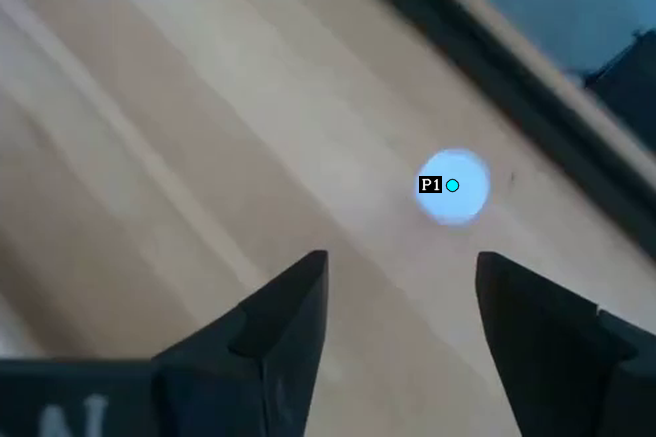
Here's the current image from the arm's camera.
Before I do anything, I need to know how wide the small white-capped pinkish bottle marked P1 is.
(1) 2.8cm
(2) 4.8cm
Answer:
1
